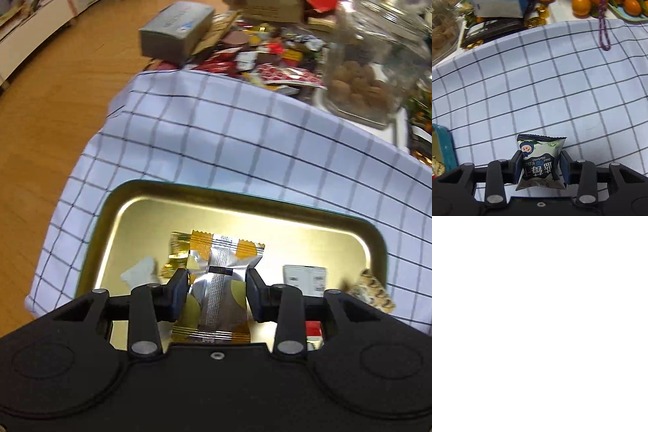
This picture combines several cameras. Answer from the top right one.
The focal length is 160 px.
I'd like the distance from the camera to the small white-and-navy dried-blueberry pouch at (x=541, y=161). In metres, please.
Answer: 0.132 metres
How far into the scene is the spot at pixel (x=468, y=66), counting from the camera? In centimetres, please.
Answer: 25.3 centimetres
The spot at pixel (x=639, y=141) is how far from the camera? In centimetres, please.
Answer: 18.7 centimetres
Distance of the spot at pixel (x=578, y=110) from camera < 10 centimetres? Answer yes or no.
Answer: no
